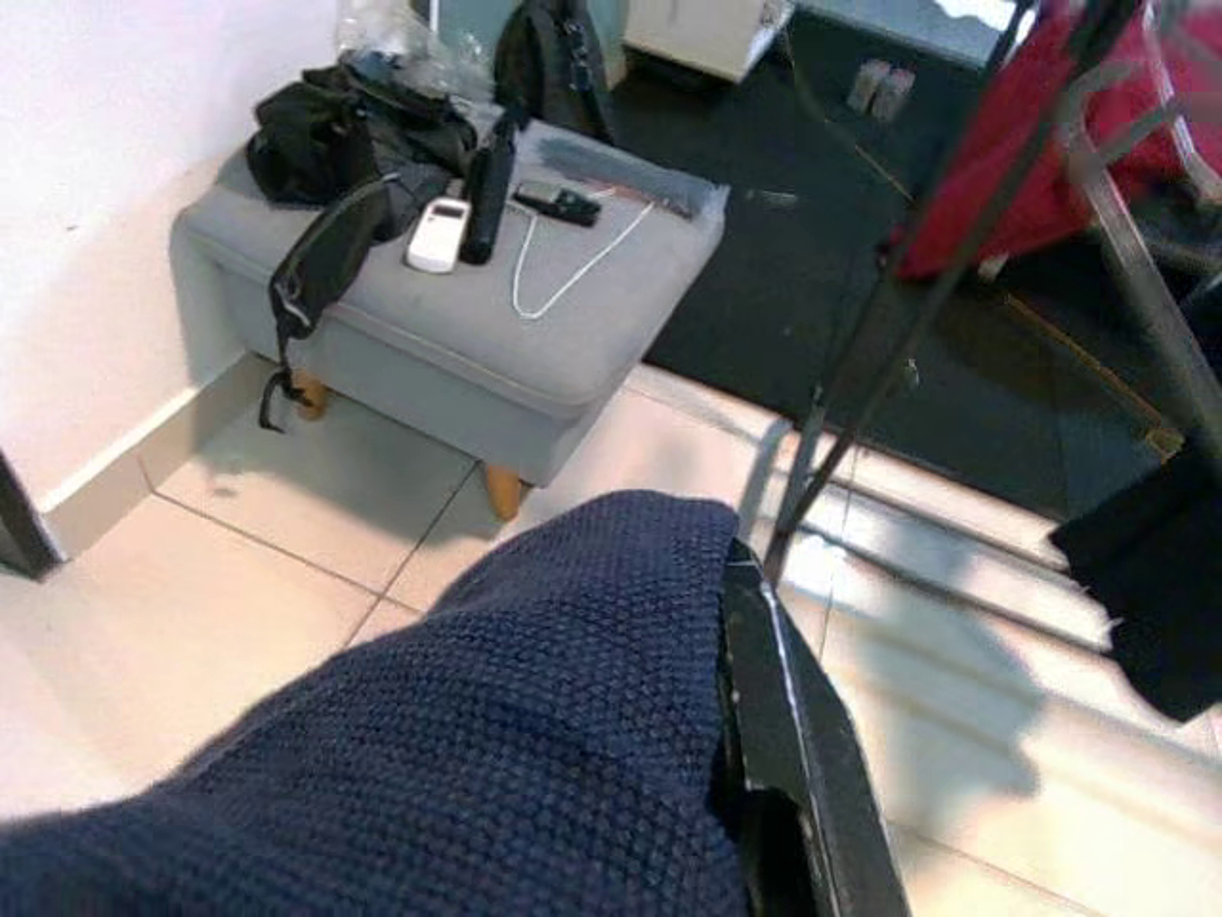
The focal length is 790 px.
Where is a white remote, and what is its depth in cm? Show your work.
Pixel: (442, 230)
Endpoints: (415, 228), (461, 241)
Apparent span = √((461 - 415)² + (241 - 228)²) = 48 px
Physical span ≈ 5.6 cm
Depth = focal length × physical span / apparent span = 790 × 5.6 / 48 = 92.2 cm
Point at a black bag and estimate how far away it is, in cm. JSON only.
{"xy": [314, 136], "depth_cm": 87.4}
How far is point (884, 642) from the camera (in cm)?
105.1
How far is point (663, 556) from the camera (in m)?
0.087
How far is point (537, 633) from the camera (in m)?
0.072
